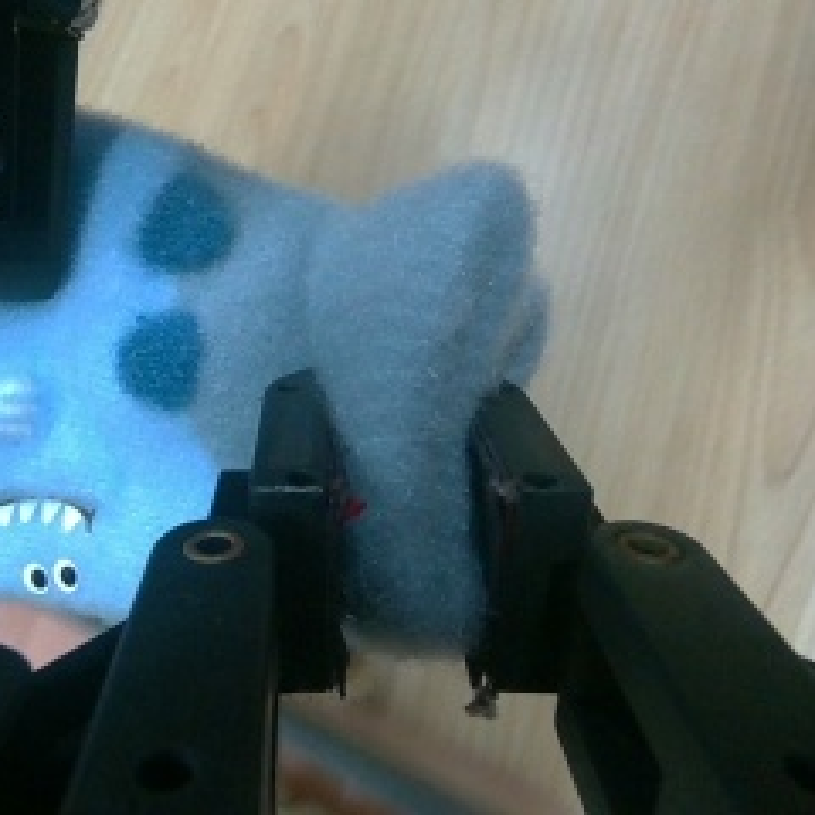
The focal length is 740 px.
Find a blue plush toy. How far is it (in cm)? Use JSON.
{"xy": [161, 341], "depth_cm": 10.1}
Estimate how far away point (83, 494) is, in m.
0.114
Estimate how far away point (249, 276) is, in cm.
10.0
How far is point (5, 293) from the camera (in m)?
0.112
